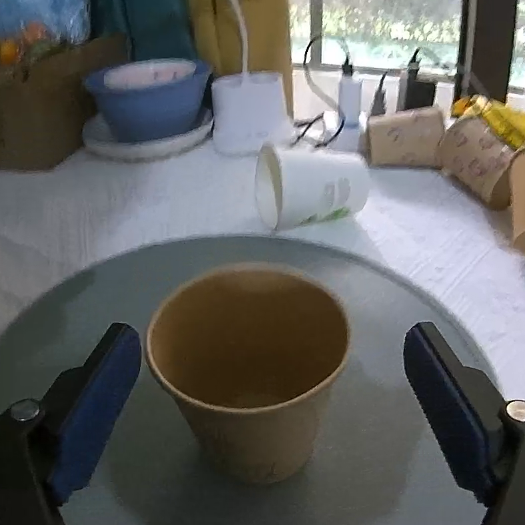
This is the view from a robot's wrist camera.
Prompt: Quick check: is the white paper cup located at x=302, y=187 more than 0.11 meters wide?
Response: Nope

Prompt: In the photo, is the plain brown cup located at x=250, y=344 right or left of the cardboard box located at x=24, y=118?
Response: Right

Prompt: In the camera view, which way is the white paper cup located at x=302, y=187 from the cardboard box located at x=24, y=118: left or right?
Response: Right

